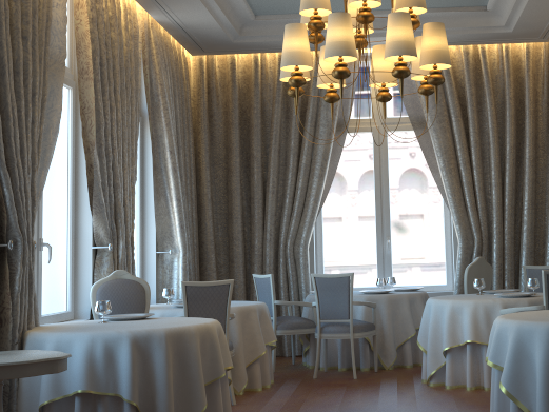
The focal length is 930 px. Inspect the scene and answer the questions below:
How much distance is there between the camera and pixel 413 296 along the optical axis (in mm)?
10899

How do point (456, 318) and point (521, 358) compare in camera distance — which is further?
point (456, 318)

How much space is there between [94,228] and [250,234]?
3920 mm

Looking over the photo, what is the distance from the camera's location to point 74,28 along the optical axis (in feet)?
30.6

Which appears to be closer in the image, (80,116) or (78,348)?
(78,348)

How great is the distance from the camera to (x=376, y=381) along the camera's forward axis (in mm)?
9638

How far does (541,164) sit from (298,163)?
3277 mm

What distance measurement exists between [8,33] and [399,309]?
570 centimetres

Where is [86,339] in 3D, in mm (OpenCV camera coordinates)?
(-1254, 894, 6528)

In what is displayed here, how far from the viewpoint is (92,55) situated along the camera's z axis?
889 cm

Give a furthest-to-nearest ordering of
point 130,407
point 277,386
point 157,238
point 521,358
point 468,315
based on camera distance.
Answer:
point 157,238
point 277,386
point 468,315
point 130,407
point 521,358

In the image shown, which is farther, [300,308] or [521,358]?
[300,308]

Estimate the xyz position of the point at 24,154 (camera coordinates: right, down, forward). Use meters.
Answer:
(-1.82, -0.38, 7.02)

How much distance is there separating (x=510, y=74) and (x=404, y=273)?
7.55 metres

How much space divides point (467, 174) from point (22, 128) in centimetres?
675

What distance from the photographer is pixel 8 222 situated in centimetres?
684

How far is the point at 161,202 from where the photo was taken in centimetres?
1141

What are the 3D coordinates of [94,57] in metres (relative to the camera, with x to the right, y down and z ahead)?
(-1.69, -1.40, 8.90)

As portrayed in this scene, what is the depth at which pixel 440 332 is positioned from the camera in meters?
9.16

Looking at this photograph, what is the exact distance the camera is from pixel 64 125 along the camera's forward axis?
9287 millimetres

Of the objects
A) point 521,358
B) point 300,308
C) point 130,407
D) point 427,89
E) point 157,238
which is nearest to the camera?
point 521,358

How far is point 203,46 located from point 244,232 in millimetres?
2548

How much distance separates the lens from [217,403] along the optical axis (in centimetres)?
695
